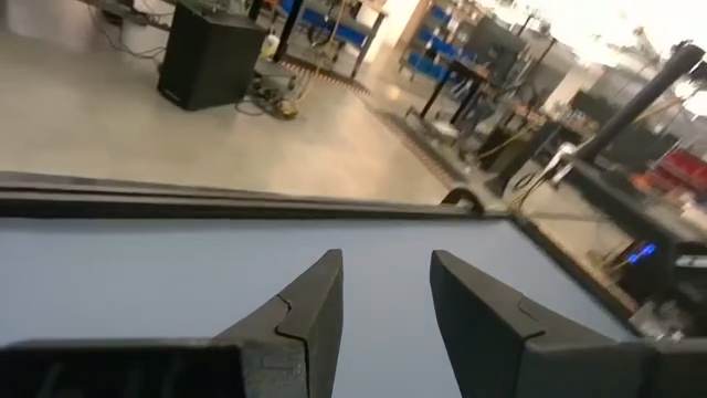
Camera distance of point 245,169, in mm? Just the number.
2037
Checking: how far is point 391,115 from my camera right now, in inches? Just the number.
180.7
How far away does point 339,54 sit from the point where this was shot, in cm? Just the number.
482.6
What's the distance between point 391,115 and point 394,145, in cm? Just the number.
103.8
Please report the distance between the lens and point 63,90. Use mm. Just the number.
1810
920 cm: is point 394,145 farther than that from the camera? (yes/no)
no
